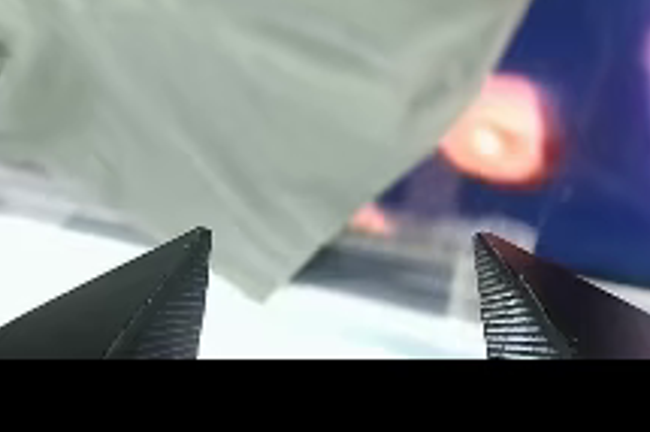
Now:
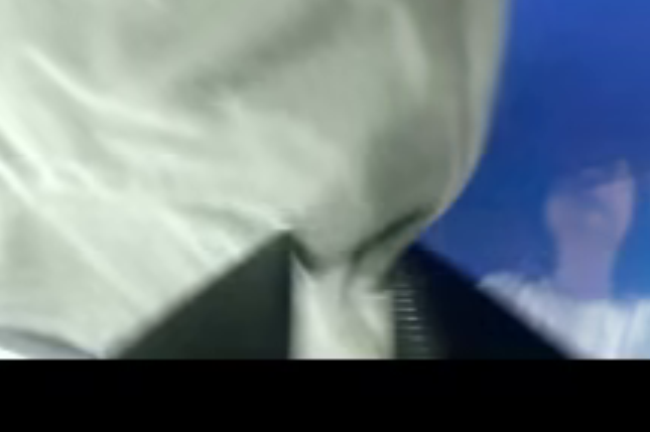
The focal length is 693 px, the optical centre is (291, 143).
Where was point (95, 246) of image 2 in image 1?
[132, 70]
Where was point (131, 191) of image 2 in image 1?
[196, 11]
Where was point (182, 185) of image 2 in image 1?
[251, 5]
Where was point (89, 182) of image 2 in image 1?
[154, 3]
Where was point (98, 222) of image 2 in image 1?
[146, 44]
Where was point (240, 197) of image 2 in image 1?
[303, 15]
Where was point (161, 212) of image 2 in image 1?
[219, 32]
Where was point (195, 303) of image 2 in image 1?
on the gripper
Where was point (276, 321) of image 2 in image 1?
on the gripper
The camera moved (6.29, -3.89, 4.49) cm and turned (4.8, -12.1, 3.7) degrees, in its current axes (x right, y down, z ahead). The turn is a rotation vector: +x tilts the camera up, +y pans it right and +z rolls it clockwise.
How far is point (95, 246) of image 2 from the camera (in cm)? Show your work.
In image 1: (132, 70)
Lens distortion: small
With the camera's turn undone = (132, 70) rotated by (-4.8, 12.1, -3.7) degrees = (279, 135)
Parallax in x = 279 − 95 = 184 px
Pixels from centre = 279 − 291 = -12 px
Depth = (focal length × move right − pixels from centre × move ahead) / parallax = (693 × 6.29 − (-12) × 4.49) / 184 = (4358.97 − (-53.88)) / 184 = 4412.85 / 184 = 24.0 cm
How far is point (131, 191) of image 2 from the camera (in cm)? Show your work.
In image 1: (196, 11)
Lens distortion: small
With the camera's turn undone = (196, 11) rotated by (-4.8, 12.1, -3.7) degrees = (337, 73)
Parallax in x = 337 − 131 = 206 px
Pixels from centre = 337 − 291 = 46 px
Depth = (focal length × move right − pixels from centre × move ahead) / parallax = (693 × 6.29 − 46 × 4.49) / 206 = (4358.97 − 206.54) / 206 = 4152.43 / 206 = 20.2 cm
